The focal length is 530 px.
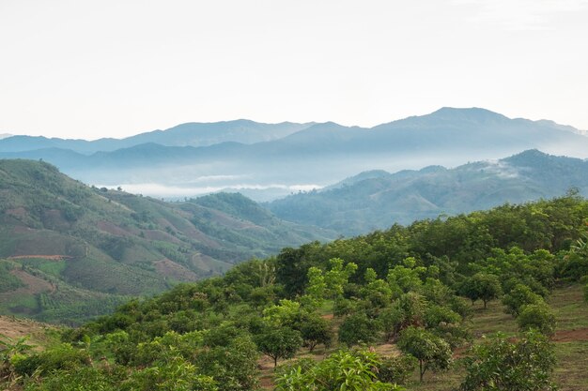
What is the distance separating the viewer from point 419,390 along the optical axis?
29672 millimetres

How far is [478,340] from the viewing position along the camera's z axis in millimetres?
39719

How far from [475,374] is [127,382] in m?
16.7

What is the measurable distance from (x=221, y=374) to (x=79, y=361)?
2001 centimetres

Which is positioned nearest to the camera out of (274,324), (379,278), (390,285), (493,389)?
(493,389)

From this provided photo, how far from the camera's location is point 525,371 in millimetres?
21688

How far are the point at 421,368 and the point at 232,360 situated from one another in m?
11.1

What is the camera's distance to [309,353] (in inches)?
1748

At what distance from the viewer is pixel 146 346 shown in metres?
43.5

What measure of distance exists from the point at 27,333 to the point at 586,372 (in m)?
64.8

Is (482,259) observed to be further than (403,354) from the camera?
Yes

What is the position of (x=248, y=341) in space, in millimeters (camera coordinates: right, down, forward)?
(-2845, 9149, 32969)

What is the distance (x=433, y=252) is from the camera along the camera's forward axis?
77.3m

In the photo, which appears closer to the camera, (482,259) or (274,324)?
(274,324)

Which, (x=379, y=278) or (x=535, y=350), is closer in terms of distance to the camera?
(x=535, y=350)

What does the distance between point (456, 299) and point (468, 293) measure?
6.36m

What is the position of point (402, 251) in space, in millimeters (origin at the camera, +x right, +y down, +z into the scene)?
(15436, 8019, 75125)

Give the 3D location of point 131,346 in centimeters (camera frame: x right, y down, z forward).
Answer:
(-1418, 1316, 4594)

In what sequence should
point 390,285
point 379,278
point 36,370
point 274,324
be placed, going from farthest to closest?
point 379,278
point 390,285
point 274,324
point 36,370

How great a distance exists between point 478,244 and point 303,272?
25566mm

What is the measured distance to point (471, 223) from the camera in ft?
258

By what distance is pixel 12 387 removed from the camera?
1597 inches

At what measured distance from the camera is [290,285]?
79.2m
